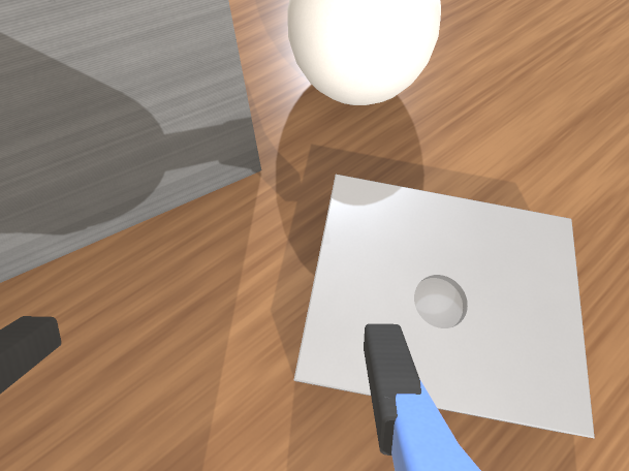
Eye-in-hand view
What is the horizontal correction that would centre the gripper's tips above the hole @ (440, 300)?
~7.6 cm.
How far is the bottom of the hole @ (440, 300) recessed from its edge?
~0.4 cm.
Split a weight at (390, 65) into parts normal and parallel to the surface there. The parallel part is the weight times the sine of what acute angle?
~77°.
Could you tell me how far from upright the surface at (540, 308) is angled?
~90°.
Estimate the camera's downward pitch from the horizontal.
~67°.
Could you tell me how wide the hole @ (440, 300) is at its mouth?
~2.0 cm.
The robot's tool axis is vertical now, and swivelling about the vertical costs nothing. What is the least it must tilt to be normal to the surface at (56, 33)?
~90°.
